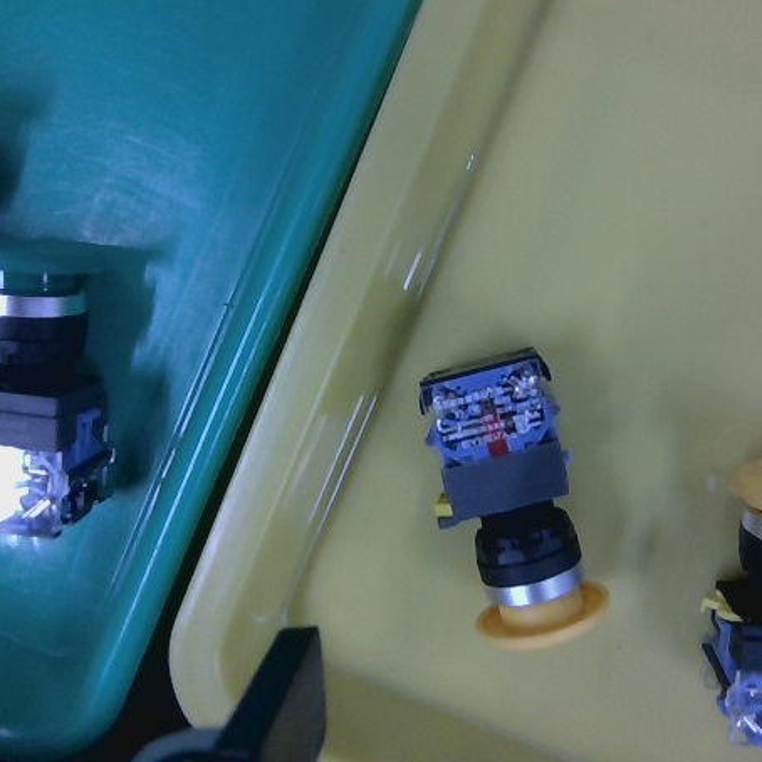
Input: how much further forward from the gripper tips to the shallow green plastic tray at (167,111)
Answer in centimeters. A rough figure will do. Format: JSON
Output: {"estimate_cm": 7}
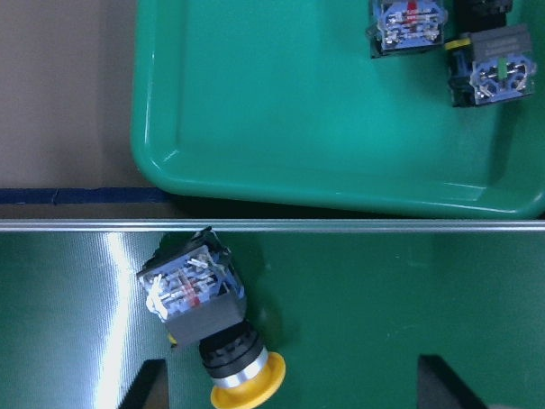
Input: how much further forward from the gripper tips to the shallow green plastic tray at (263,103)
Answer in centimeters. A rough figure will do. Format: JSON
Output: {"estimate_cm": 11}
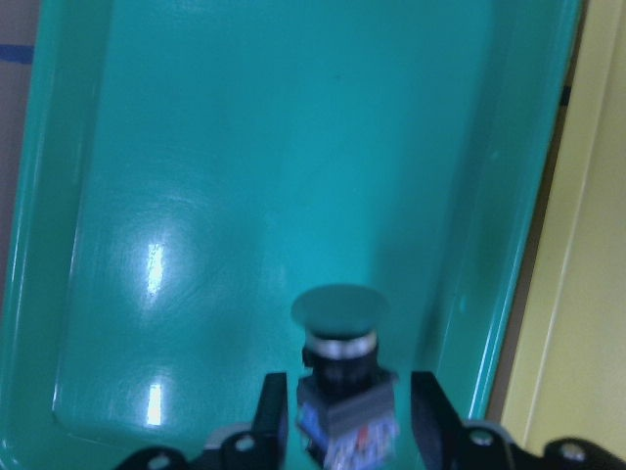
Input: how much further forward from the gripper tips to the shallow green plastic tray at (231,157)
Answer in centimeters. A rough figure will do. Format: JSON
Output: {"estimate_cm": 10}
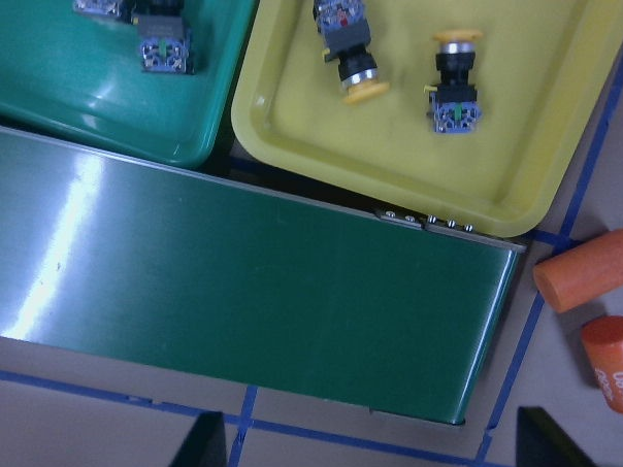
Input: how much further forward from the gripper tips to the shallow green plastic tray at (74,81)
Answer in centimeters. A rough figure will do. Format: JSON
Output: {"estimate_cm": 23}
